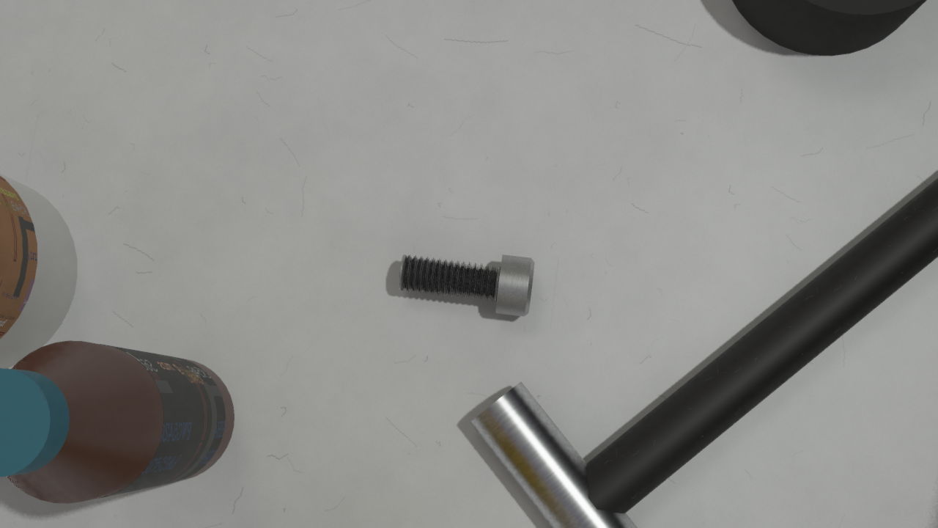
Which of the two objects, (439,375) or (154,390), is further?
(439,375)

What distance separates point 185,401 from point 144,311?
3.50 inches

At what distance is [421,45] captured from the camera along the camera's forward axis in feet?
1.528

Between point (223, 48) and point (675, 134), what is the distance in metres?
0.205

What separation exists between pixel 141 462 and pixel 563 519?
165mm

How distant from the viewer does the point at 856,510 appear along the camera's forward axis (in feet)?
1.416

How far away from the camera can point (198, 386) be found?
1.320 feet

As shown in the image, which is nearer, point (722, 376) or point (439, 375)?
point (722, 376)

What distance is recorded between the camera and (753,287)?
44.6 centimetres

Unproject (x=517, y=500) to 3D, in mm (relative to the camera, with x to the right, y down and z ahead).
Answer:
(20, 99, 436)

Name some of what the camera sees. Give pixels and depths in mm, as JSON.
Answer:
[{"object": "bottle", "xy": [108, 421], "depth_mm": 319}]

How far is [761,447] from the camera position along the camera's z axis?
436 millimetres

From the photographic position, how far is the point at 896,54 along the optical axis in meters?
0.459

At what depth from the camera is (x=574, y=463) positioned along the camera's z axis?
16.35 inches

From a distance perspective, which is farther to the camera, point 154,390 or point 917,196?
point 917,196

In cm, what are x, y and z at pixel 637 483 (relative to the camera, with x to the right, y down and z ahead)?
(6.7, 8.7, 41.2)

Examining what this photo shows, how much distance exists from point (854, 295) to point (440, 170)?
18.1 cm

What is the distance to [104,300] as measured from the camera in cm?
45.3
